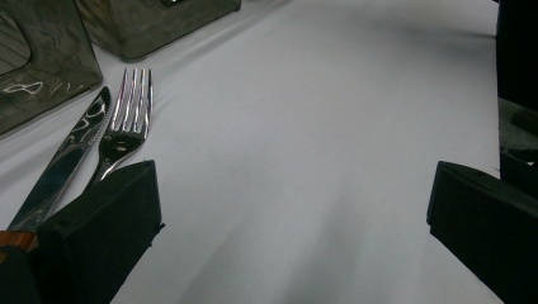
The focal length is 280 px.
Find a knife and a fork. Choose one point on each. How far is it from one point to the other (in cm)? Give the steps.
Knife: at (62, 165), depth ≈ 14.2 cm
Fork: at (127, 119), depth ≈ 17.2 cm
Offset across the image ≈ 3.3 cm
Depth offset = 17.2 - 14.2 = 3.0 cm
Distance = sqrt(offset across the image^2 + depth offset^2) = sqrt(3.3^2 + 3.0^2) = 4.5 cm
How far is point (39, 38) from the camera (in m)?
0.143
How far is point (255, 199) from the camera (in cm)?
14.9
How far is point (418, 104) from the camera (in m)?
0.228
